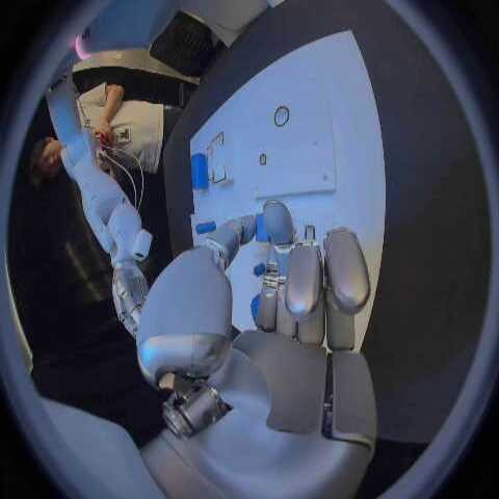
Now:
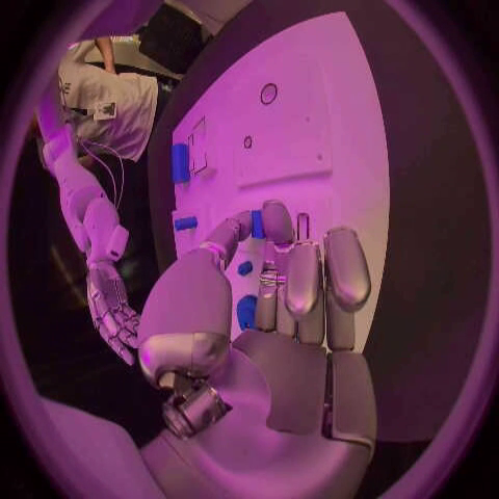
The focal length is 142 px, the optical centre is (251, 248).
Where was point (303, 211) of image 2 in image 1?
[310, 223]
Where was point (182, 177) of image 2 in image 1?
[201, 185]
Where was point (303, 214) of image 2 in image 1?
[309, 226]
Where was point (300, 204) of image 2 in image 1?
[308, 217]
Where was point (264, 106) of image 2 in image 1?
[277, 128]
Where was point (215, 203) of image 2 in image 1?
[233, 211]
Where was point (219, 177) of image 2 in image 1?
[237, 188]
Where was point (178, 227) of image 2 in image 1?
[198, 231]
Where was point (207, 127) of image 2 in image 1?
[224, 141]
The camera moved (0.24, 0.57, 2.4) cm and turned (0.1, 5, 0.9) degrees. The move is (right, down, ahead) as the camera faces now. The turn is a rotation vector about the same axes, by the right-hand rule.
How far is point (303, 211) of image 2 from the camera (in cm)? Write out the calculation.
Same point in image 1: (310, 223)
Lens distortion: too large to triangulate
Depth by eye ≈ 12.5 cm
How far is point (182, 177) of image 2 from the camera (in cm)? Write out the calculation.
Same point in image 1: (201, 185)
Lens distortion: too large to triangulate
Depth by eye ≈ 22.5 cm
